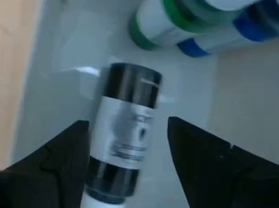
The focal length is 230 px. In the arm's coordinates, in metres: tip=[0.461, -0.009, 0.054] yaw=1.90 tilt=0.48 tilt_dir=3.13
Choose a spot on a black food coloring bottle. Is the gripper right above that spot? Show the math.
Black food coloring bottle: pixel (127, 131)
Spot straight below the gripper: (123, 123)
Error right in the picture ≈ 0.002 m
Error up in the picture ≈ -0.004 m
Picture right, in the arm's axes = (cos(yaw), sin(yaw)) = (cos(1.90), sin(1.90)) = (-0.323, 0.946)
Picture up, in the arm's axes = (-sin(yaw), cos(yaw)) = (-0.946, -0.323)
Move = error right × picture right + error up × picture up = 0.002 × (-0.323, 0.946) + (-0.004) × (-0.946, -0.323) = (0.003, 0.003) m
Target = tip + move = (0.461, -0.009) + (0.003, 0.003) = (0.464, -0.006) m
Length of the move = √(0.003² + 0.003²) = 0.004 m
Lined up (within 0.02 m)? 0.004 < 0.02, so yes
